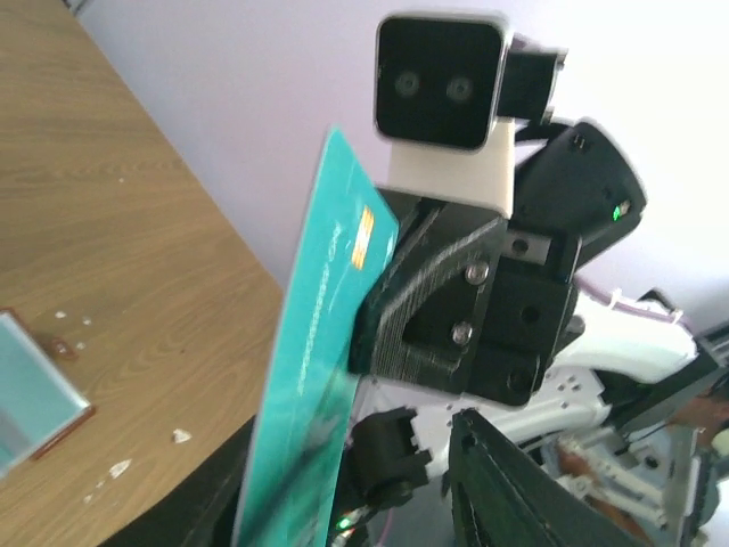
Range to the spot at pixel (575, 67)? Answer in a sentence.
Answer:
The range from the camera to the spot at pixel (575, 67) is 59.7 cm.
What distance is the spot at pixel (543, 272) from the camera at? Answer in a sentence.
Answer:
The distance from the camera to the spot at pixel (543, 272) is 16.3 cm.
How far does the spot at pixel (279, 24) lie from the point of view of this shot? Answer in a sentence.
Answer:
The distance between the lens and the spot at pixel (279, 24) is 65.5 cm.
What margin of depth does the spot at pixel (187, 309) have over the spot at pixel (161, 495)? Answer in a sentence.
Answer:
The spot at pixel (187, 309) sits deeper in the scene than the spot at pixel (161, 495), by 14.8 cm.
